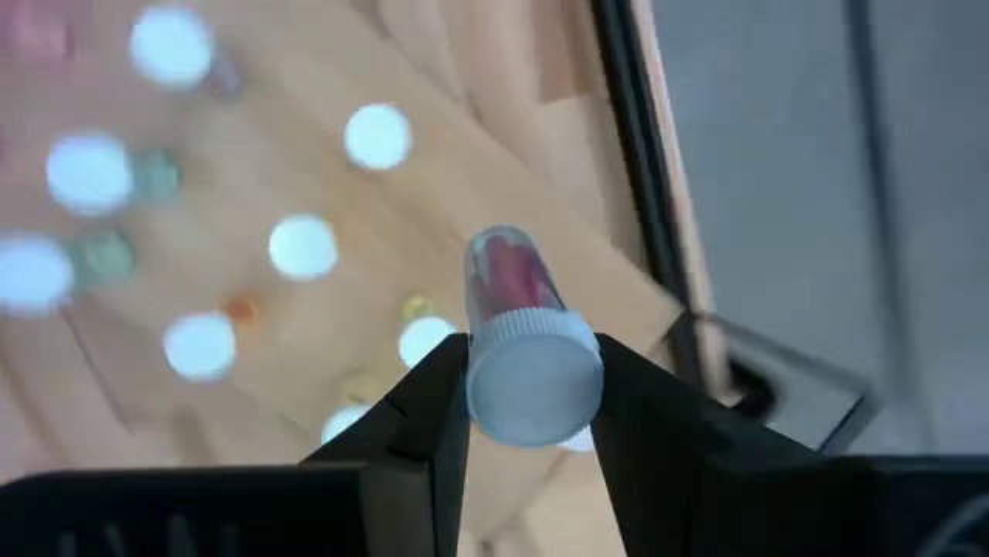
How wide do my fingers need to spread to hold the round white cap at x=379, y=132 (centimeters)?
2.7cm.
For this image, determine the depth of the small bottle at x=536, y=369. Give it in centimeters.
8.9cm.
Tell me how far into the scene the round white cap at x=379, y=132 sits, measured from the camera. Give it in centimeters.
20.8cm.
